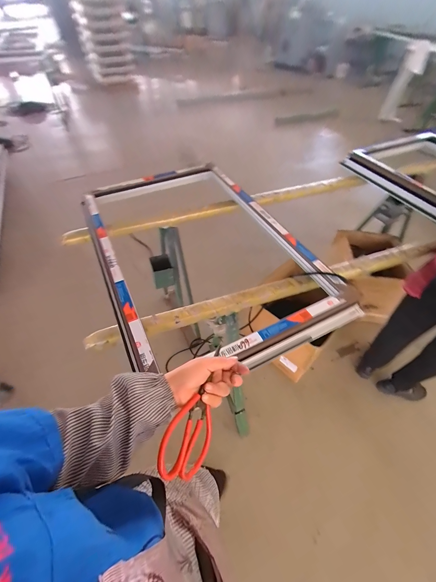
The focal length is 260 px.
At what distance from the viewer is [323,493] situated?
125.9cm

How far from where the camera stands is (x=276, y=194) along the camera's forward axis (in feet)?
4.088

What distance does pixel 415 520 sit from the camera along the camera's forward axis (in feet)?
3.483

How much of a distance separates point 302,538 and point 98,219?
167.4 cm

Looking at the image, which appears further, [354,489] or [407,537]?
[354,489]

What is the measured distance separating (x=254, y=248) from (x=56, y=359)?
2024 millimetres

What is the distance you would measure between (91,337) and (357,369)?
1.540 metres

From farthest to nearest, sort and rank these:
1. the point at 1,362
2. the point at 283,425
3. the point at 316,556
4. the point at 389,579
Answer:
the point at 1,362 → the point at 283,425 → the point at 316,556 → the point at 389,579

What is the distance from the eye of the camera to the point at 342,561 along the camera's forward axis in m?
1.067

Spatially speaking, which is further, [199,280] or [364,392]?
[199,280]

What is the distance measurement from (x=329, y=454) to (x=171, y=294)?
1398 mm

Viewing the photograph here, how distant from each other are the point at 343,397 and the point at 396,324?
0.523m

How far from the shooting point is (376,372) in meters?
1.504

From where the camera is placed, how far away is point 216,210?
119.8cm

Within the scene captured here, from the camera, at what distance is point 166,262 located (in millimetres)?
1346

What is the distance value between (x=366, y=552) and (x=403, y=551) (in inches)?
5.43

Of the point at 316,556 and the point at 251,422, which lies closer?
the point at 316,556

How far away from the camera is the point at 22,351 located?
2155 millimetres

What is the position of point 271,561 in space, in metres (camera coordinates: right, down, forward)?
(0.247, 1.237, 1.173)

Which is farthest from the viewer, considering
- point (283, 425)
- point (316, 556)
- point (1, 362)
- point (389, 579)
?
point (1, 362)

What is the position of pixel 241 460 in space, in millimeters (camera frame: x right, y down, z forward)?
(137, 975, 1478)

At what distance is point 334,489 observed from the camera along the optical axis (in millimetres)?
1253

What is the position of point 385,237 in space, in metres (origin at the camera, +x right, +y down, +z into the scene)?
(1.205, -0.387, 1.849)
